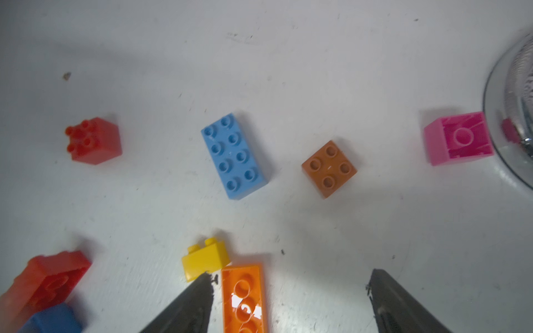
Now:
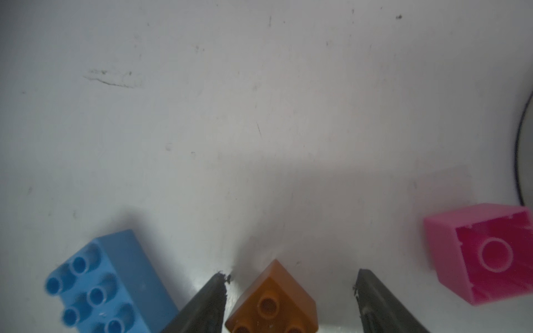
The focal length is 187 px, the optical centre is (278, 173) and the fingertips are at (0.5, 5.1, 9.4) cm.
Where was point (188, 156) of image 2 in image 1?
[281, 85]
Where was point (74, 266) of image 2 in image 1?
[221, 122]
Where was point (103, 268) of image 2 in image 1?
[234, 128]
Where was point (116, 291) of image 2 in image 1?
[240, 141]
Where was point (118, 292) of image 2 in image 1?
[241, 142]
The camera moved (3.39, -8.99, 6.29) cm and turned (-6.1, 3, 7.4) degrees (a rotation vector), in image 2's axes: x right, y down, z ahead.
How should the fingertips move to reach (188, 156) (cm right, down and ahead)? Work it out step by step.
Same point in image 1: (281, 85)
Lens distortion: small, but non-square pixels can throw off triangulation
Depth: about 10.8 cm
Right of the camera = (x - centre x) * depth / focal length = (188 - 278) * 10.8 / 187 = -5.2 cm
Down from the camera = (y - centre y) * depth / focal length = (156 - 173) * 10.8 / 187 = -1.0 cm
From the fingertips = (right, down, depth) - fingertips = (-5.2, -1.0, 10.8) - (0.5, 5.1, 9.4) = (-5.7, -6.1, 1.4) cm
Between the fingers? no
